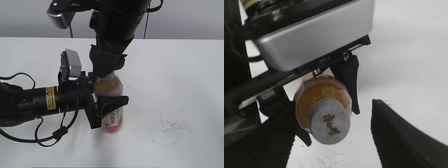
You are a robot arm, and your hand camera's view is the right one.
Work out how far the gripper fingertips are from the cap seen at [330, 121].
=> 7 millimeters
